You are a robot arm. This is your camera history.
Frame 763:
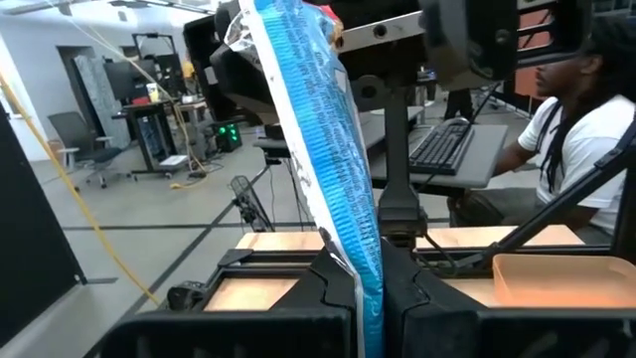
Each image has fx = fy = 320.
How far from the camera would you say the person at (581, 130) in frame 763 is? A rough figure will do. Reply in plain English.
The z-distance from the camera to the person at (581, 130) in frame 763 is 1.0 m.
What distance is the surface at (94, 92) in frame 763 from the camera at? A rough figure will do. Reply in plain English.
The depth of the surface at (94, 92) in frame 763 is 4.6 m.
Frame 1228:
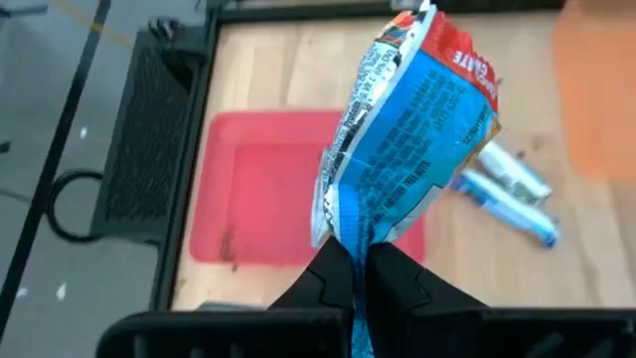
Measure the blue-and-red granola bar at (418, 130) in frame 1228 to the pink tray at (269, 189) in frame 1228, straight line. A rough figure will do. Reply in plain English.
Straight-line distance, the blue-and-red granola bar at (418, 130) in frame 1228 to the pink tray at (269, 189) in frame 1228: 0.4 m.
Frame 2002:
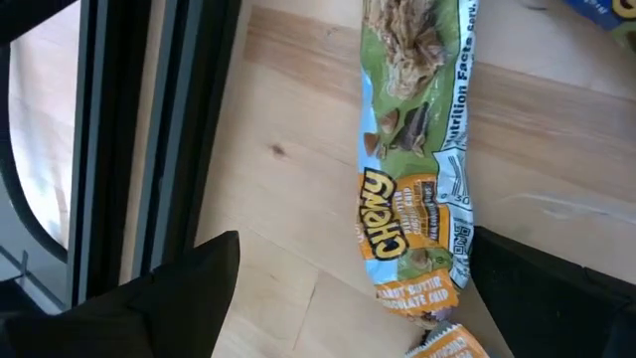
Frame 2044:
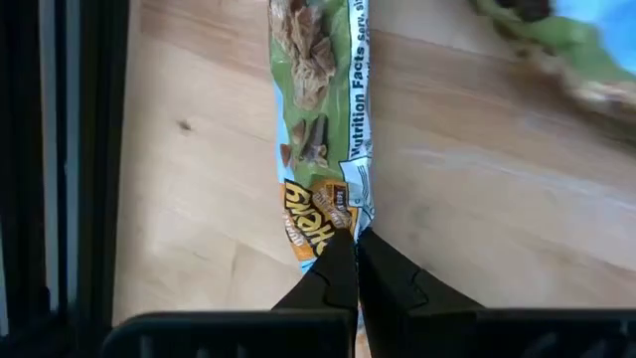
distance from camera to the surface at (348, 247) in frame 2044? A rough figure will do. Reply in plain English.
The image puts the surface at (348, 247) in frame 2044 at a depth of 0.1 m.
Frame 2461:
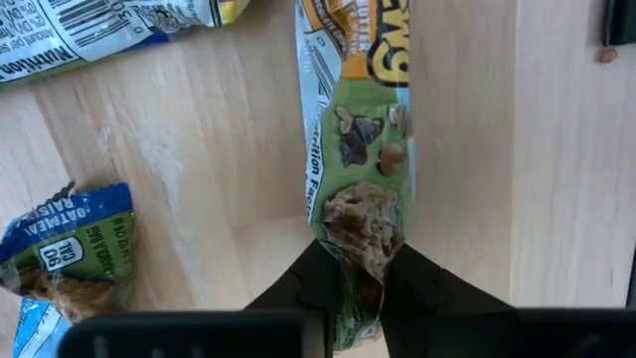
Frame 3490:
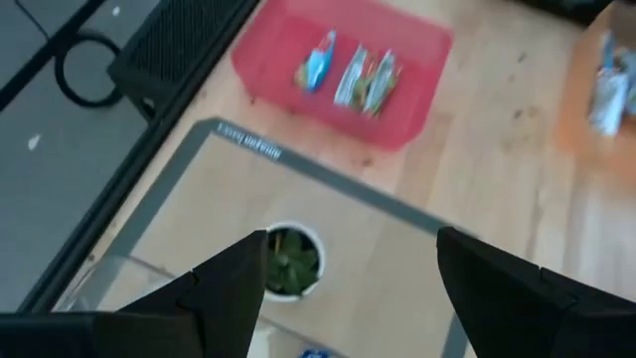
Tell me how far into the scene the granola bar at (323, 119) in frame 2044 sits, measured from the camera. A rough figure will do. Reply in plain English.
The depth at the granola bar at (323, 119) in frame 2044 is 0.1 m.
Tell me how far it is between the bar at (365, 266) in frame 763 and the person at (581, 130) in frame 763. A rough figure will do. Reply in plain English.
Taking depth into account, the bar at (365, 266) in frame 763 and the person at (581, 130) in frame 763 are 1.2 m apart.
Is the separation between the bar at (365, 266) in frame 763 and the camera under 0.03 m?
No
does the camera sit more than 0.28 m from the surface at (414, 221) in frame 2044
No
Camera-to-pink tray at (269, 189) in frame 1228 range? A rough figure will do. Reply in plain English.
The depth at the pink tray at (269, 189) in frame 1228 is 0.4 m.
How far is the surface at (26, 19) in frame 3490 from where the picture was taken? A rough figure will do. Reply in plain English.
The distance from the camera to the surface at (26, 19) in frame 3490 comes out to 1.4 m.
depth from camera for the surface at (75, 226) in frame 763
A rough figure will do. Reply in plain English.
By my estimate, the surface at (75, 226) in frame 763 is 3.1 m from the camera.
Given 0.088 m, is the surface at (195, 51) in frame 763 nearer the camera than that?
No
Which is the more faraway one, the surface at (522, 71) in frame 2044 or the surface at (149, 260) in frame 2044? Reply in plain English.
Of the surface at (522, 71) in frame 2044 and the surface at (149, 260) in frame 2044, the one farther from the camera is the surface at (149, 260) in frame 2044.
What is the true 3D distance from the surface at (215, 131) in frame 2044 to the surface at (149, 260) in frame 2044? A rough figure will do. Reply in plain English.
The surface at (215, 131) in frame 2044 and the surface at (149, 260) in frame 2044 are 0.1 m apart.
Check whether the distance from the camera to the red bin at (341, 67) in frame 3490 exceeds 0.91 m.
No
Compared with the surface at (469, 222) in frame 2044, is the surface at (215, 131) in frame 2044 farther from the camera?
Yes
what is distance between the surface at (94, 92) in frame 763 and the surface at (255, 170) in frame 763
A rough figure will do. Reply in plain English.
A straight line from the surface at (94, 92) in frame 763 to the surface at (255, 170) in frame 763 would be 2.7 m long.
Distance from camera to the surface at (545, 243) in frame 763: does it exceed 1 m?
No
